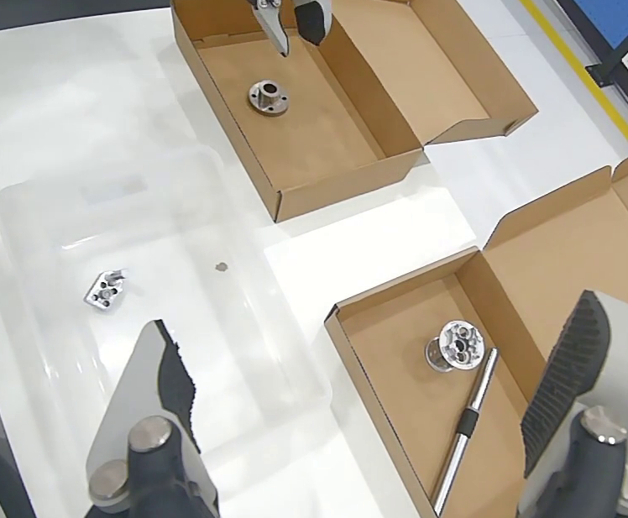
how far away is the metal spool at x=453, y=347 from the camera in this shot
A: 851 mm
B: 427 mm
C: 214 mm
B
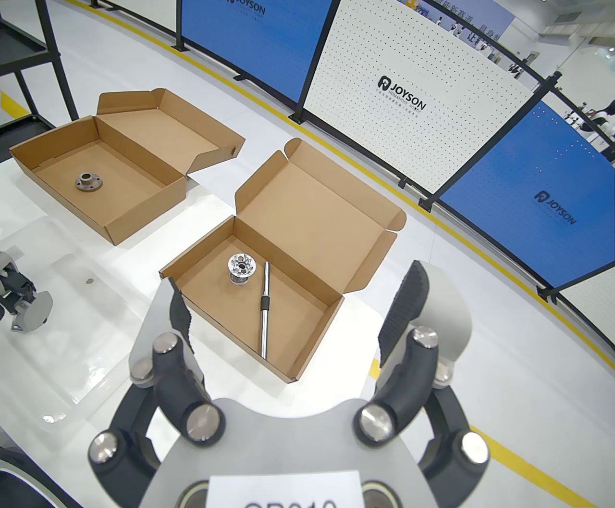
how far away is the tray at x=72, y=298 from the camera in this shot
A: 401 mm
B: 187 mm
A
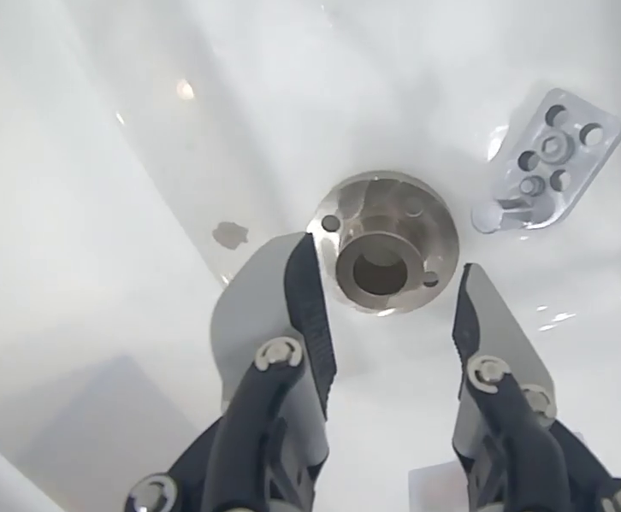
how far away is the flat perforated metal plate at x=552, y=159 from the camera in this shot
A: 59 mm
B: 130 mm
B
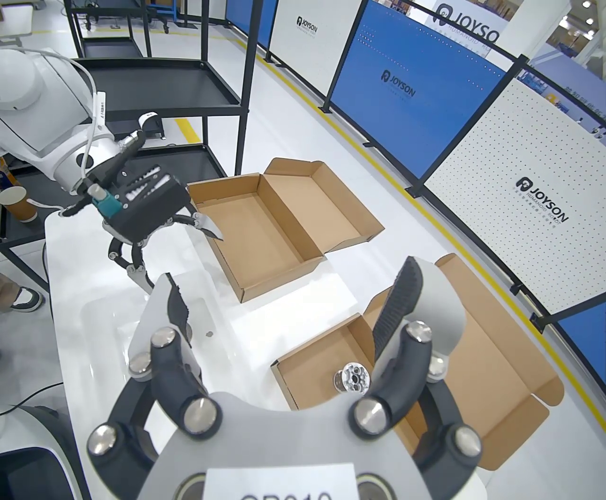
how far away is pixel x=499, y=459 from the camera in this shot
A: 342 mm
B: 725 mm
A
